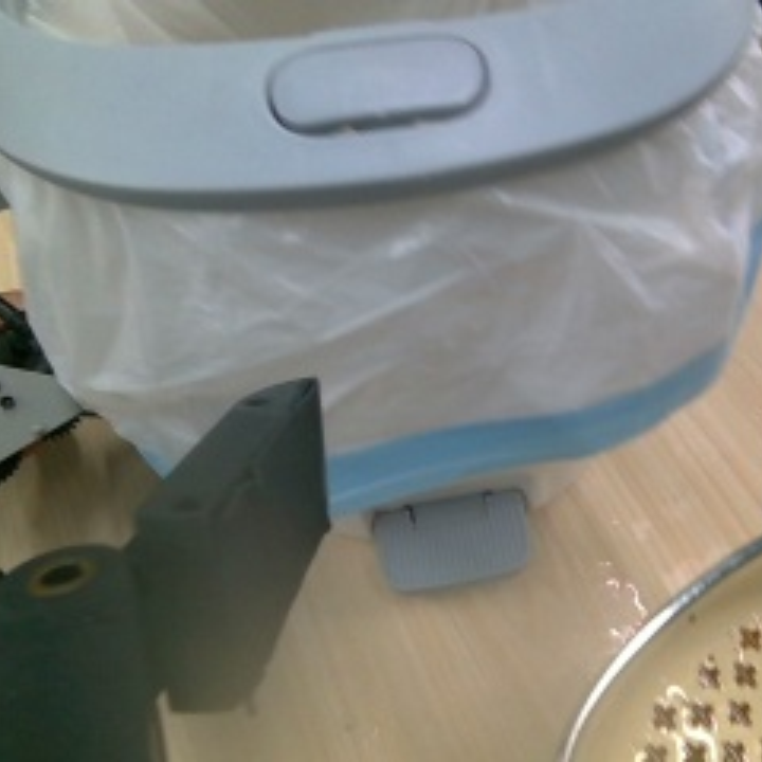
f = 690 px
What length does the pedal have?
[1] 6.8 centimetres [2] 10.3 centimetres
1

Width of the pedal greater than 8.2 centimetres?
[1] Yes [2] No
2

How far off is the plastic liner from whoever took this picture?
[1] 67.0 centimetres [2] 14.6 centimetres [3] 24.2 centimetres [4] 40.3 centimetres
2

